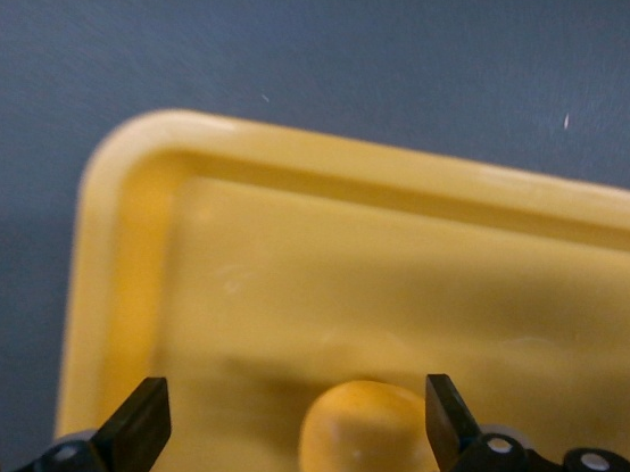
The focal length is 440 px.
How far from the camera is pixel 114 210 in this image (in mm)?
170

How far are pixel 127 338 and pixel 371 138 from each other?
13.5 centimetres

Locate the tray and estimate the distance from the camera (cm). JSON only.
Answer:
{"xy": [357, 268], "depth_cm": 19.7}

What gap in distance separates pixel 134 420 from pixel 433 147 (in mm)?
153

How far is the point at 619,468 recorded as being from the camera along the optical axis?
0.092 metres

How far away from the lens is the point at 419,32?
0.610 feet

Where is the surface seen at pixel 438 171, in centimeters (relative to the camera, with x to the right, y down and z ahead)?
(4.6, -2.4, 16.4)

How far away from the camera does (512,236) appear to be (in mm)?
194

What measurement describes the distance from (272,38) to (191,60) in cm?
3.6

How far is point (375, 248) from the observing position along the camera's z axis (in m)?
0.196

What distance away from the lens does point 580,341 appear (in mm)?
200

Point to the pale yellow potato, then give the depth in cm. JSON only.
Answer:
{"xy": [369, 444], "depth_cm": 19.4}

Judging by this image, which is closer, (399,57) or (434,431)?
(434,431)

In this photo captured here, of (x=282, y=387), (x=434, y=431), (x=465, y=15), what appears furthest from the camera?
(x=282, y=387)

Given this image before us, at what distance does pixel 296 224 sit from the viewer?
19.5 centimetres

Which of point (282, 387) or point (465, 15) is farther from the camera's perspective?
point (282, 387)

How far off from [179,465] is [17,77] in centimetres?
19.0

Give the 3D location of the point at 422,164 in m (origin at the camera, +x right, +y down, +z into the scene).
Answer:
(0.040, -0.027, 0.164)

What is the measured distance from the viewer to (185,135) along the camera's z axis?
0.540ft
